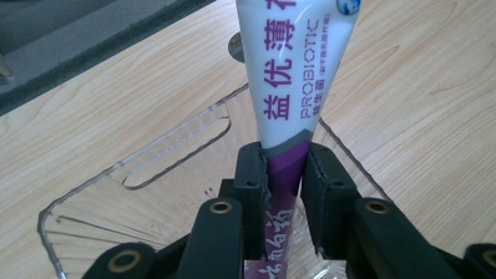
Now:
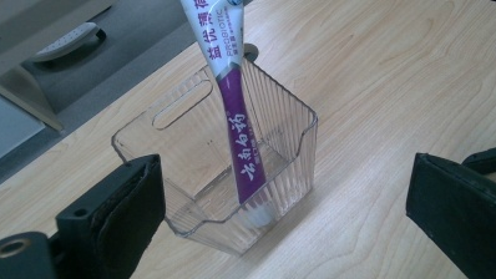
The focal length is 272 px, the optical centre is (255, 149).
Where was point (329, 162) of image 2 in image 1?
hidden
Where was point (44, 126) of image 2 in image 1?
out of view
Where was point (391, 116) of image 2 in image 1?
[442, 171]
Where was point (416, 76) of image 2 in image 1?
[475, 120]
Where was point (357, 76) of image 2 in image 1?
[401, 106]
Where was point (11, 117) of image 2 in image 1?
out of view
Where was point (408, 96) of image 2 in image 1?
[464, 147]
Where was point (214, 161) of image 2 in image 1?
hidden
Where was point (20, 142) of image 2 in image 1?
out of view
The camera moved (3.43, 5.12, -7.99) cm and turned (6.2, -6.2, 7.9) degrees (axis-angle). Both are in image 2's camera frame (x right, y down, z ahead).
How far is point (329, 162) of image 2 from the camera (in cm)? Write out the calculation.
Same point in image 1: hidden, so can't triangulate
Depth by eye ≈ 26.2 cm
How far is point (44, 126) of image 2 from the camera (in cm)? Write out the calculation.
Same point in image 1: out of view, so can't triangulate
Depth by eye ≈ 121.3 cm
